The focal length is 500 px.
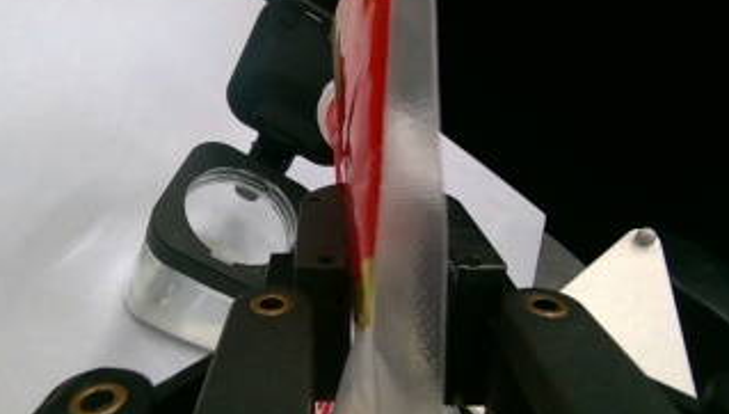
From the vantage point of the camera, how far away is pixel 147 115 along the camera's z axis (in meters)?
0.344

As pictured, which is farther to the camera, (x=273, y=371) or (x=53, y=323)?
(x=53, y=323)

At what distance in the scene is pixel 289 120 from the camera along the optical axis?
248 mm

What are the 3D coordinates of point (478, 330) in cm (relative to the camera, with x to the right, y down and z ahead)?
(1.8, 2.0, 8.1)

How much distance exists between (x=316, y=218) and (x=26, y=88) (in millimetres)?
304

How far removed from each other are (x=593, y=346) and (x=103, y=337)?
24.9 centimetres

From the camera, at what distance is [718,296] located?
0.432m

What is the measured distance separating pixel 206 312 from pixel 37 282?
0.093 meters

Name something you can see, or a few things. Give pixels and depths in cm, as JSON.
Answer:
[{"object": "jar", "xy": [204, 248], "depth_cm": 21.3}]

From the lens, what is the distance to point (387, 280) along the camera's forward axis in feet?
0.242

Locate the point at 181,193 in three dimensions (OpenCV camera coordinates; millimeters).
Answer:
(-84, -6, 223)

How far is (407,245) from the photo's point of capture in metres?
0.073

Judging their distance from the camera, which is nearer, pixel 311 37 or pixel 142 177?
pixel 311 37

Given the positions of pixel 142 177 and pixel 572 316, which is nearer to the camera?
pixel 572 316

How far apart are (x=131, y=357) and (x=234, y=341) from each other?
21.8cm

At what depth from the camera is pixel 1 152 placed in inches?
10.77

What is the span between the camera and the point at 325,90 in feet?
0.762

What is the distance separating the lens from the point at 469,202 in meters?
0.479
